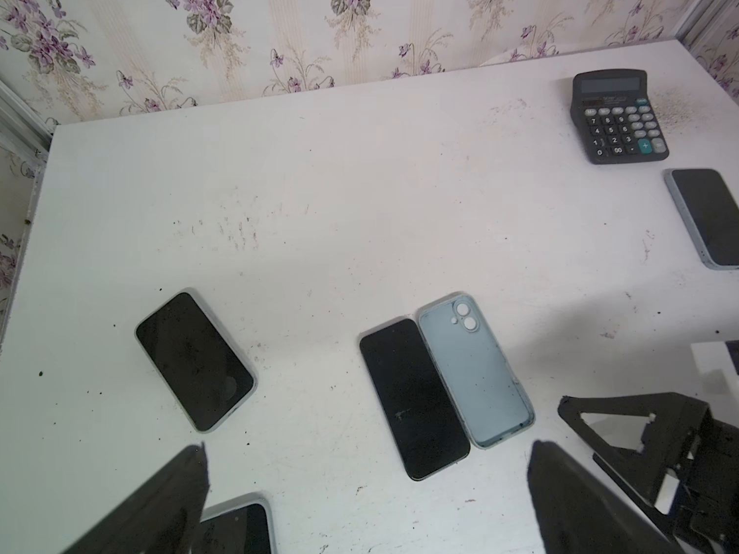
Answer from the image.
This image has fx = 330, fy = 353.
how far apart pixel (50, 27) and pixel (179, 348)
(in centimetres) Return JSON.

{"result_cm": 46.2}

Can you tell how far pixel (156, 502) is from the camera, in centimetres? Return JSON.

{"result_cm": 7.4}

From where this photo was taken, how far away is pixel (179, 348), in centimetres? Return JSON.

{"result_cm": 37.5}

